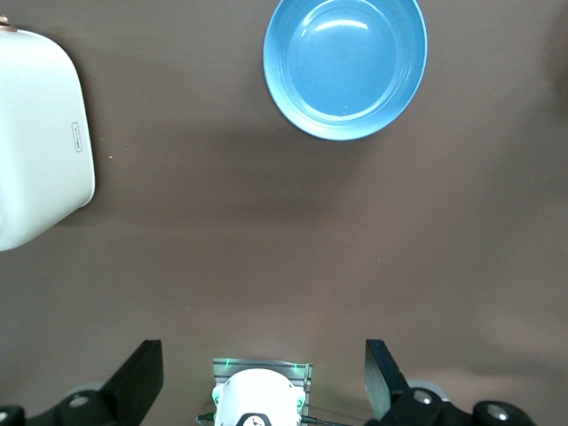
Depth of the spot at pixel x=378, y=264 from the viewer? No need to be exact.
0.57 meters
How much further away from here is the spot at pixel x=210, y=336 than the spot at pixel x=147, y=366? No need to be exact.
0.51 meters
What's the camera depth reading for the spot at pixel x=228, y=335? No need to be exact.
0.64 meters
How much distance separates the camera from the spot at pixel x=67, y=251? No need to be exact.
0.57 meters
Camera-to-spot at pixel x=302, y=303 range? No need to be exact.
0.61 meters
How far away from the viewer does the spot at pixel x=309, y=278 sit? No need to be exact.
0.58 meters
